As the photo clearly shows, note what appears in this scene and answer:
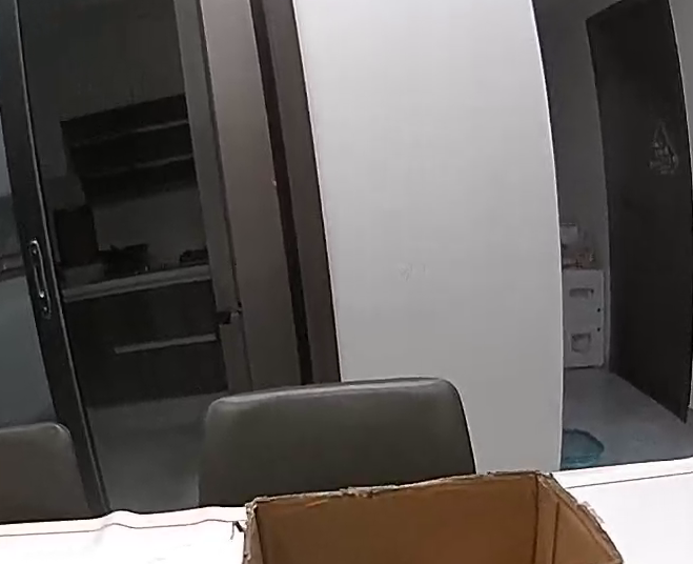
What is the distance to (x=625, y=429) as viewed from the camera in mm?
2780

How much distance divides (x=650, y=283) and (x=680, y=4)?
1.476 m

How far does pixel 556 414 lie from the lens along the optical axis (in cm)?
166.1

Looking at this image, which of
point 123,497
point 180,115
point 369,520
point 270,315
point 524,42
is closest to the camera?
point 369,520

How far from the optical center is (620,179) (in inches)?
136.57

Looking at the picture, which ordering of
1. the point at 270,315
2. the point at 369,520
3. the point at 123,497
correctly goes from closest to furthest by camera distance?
1. the point at 369,520
2. the point at 270,315
3. the point at 123,497

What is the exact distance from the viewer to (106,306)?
3.463m

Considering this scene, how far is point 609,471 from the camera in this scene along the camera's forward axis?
788 mm

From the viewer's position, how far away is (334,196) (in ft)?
5.139

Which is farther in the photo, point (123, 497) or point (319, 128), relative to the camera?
point (123, 497)

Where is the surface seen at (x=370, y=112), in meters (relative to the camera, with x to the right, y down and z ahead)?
(0.065, -0.418, 1.545)

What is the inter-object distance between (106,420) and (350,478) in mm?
2916

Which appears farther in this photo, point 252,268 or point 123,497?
point 123,497

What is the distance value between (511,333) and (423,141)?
0.525 metres

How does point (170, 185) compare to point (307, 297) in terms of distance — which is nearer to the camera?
point (307, 297)

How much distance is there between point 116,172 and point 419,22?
2.581 metres

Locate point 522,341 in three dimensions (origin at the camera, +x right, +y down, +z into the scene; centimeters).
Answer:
(45.3, 13.6, 163.2)

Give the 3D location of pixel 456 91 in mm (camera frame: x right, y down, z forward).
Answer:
(276, -483, 1549)

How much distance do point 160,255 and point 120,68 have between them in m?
1.157

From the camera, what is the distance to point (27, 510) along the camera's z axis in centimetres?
79.3

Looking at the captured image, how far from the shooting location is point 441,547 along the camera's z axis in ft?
1.556

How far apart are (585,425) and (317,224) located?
1.943 m

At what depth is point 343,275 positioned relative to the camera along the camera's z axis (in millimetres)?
1591
